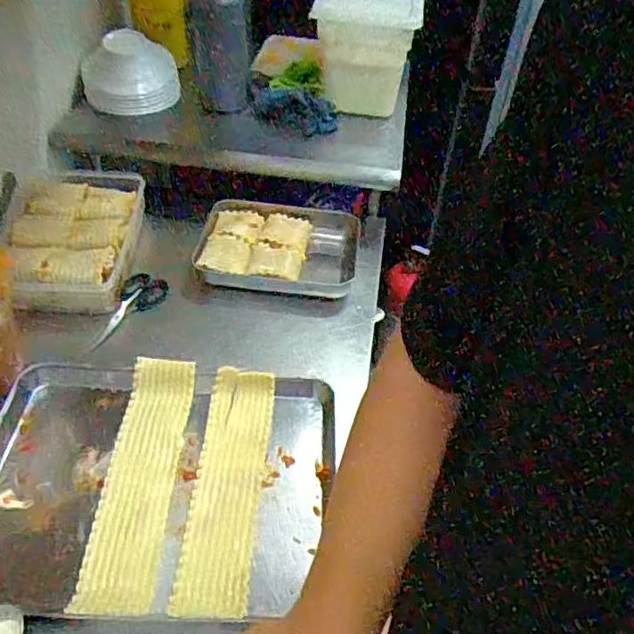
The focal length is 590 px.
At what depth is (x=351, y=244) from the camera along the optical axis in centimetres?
100.0

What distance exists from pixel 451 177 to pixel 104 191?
1.844 feet

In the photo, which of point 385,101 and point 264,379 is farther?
point 385,101

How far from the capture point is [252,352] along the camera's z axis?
843 millimetres

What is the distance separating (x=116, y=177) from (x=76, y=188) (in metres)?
0.07

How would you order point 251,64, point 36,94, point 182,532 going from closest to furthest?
1. point 182,532
2. point 36,94
3. point 251,64

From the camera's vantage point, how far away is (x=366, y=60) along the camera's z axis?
1015 millimetres

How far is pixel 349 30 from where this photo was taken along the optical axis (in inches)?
38.16

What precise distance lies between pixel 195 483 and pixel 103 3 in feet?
2.30

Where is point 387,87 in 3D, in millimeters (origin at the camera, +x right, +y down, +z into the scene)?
(135, -437, 1124)

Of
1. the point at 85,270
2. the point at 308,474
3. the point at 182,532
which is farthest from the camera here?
the point at 85,270

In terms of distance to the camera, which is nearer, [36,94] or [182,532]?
[182,532]

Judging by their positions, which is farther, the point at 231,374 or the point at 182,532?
the point at 231,374

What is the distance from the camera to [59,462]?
67.6 centimetres

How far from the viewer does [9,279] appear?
2.516 ft

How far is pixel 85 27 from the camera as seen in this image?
0.89 metres

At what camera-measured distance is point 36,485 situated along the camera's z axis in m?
0.65

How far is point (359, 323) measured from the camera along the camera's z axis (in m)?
0.87

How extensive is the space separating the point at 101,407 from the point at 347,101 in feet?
2.41

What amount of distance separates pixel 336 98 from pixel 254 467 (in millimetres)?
719

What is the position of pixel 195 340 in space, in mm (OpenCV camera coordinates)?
(-173, 34, 839)

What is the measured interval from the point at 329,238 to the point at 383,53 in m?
0.34

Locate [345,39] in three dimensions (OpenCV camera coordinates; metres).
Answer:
(0.047, -0.455, 0.967)
